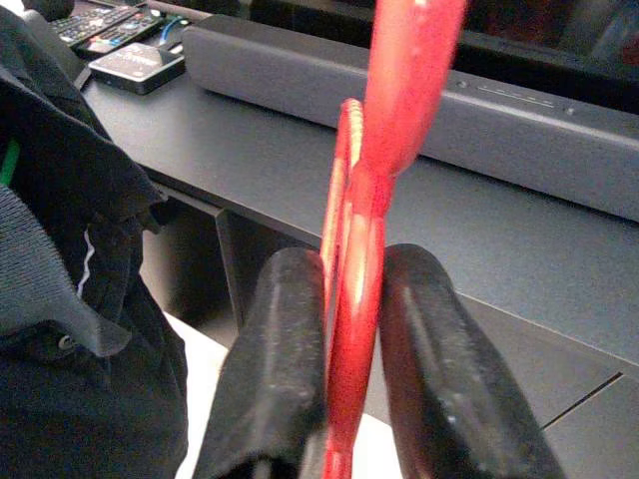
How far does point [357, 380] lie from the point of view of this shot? 80 millimeters.
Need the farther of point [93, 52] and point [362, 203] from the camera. Point [93, 52].
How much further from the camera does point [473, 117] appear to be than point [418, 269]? 300 millimeters.
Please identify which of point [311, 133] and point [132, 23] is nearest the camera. Point [311, 133].
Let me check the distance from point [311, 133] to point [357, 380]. 399 millimeters.
